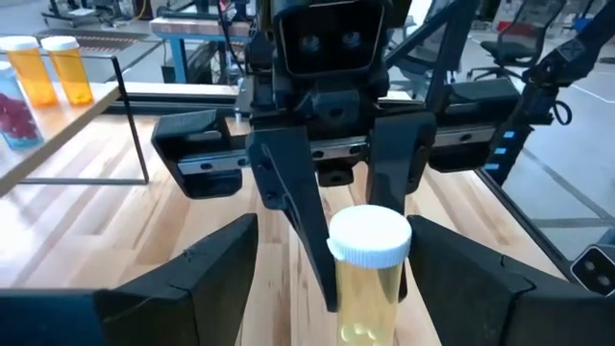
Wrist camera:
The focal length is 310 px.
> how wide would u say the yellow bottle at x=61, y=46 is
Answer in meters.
0.025 meters
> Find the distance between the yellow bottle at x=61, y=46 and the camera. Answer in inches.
11.4 inches
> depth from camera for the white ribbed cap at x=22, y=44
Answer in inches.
11.1 inches
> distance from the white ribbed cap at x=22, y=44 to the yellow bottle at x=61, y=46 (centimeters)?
3.0 centimeters
